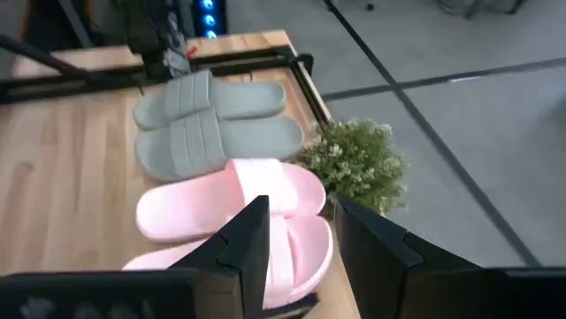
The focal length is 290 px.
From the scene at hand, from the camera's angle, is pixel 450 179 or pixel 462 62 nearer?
pixel 450 179

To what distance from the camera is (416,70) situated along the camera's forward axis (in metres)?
2.312

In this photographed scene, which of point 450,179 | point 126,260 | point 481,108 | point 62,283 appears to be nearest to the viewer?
point 62,283

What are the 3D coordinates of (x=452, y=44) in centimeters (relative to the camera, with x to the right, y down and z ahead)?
(155.0, -102.5, 258.9)

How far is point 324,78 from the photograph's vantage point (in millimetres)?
2154

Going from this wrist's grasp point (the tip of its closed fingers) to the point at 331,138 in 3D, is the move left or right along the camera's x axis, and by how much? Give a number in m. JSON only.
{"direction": "right", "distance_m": 0.065}

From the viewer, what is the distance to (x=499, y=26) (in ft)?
9.350

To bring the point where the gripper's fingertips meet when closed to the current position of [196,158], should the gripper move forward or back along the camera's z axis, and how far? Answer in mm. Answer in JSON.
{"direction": "forward", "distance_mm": 286}

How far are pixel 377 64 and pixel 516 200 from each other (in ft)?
4.393

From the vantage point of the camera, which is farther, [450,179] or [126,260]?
[450,179]

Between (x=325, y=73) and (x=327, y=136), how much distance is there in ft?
6.132

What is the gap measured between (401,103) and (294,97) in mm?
1558

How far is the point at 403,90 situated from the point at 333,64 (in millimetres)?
567

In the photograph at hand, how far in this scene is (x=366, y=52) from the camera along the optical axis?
7.874 feet

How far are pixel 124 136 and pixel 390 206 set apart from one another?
0.580m

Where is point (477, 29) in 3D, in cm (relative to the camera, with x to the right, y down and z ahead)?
(191.0, -124.9, 278.3)

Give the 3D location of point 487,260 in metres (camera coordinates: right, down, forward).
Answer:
(1.039, 0.516, 1.437)

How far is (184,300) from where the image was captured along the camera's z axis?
0.036 m

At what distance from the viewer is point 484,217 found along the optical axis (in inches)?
62.19

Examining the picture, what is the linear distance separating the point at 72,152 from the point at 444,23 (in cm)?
327.1

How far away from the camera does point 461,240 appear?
149.0 cm

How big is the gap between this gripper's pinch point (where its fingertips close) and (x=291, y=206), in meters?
0.281

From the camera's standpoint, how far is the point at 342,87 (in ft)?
6.920

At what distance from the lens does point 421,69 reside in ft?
7.631

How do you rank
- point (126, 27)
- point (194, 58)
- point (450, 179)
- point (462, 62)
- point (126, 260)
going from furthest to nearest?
1. point (462, 62)
2. point (450, 179)
3. point (194, 58)
4. point (126, 27)
5. point (126, 260)

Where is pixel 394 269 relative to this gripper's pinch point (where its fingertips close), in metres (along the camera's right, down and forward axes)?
(0.014, 0.005, -0.048)

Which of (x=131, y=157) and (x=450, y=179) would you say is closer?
(x=131, y=157)
